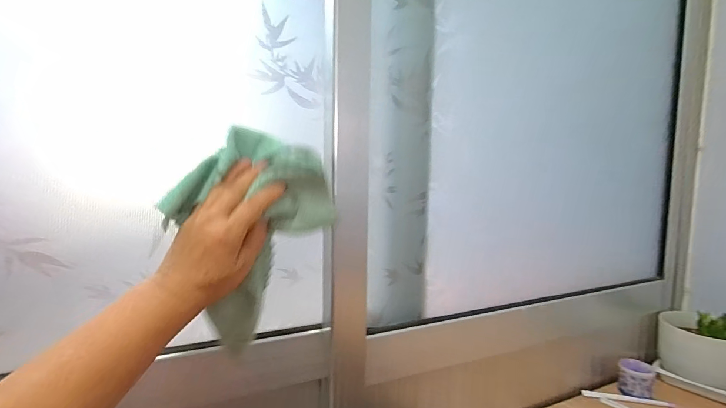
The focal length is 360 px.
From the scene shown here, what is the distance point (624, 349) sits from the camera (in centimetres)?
69.9

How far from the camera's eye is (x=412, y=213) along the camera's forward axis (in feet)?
1.58

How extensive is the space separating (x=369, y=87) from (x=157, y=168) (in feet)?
0.93

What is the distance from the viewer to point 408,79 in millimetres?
461

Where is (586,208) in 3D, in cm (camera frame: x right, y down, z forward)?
(51.2, 1.1, 82.3)

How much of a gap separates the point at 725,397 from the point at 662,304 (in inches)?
6.64

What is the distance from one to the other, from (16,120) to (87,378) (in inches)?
10.50

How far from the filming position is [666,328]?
69.5 centimetres

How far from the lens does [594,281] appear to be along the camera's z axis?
2.612 feet

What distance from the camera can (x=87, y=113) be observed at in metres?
0.39

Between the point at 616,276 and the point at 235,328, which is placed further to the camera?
the point at 616,276

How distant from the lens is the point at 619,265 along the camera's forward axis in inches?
29.93

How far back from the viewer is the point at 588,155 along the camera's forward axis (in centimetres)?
82.1

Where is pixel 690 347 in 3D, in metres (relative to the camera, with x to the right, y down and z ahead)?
(0.601, 0.264, 0.660)

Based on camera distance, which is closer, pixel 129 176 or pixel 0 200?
pixel 0 200

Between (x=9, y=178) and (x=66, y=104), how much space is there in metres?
0.09

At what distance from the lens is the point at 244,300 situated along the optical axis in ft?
1.25

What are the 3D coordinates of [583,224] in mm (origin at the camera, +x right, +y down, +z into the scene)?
(508, 48, 828)

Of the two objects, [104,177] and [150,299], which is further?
[104,177]

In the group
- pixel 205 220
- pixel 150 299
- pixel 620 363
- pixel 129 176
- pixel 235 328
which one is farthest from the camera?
pixel 620 363

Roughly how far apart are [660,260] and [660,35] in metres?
0.45

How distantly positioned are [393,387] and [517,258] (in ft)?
1.99

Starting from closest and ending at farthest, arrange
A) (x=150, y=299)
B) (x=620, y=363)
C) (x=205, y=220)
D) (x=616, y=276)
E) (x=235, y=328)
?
1. (x=150, y=299)
2. (x=205, y=220)
3. (x=235, y=328)
4. (x=620, y=363)
5. (x=616, y=276)
